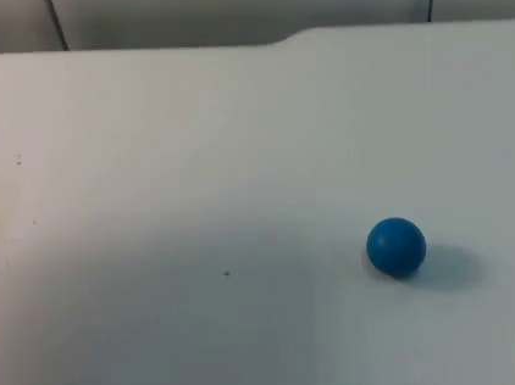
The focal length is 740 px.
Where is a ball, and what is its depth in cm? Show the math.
Location: (397, 246)
Edges: (371, 231), (421, 264)
Apparent size = sqrt((421 - 371)**2 + (264 - 231)**2) = 60 px
True size ~ 4.3 cm
Depth = focal length * true size / apparent size = 740 * 4.3 / 60 = 53.0 cm
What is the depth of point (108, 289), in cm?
56.9
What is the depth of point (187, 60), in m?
0.764
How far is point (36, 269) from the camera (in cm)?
58.6
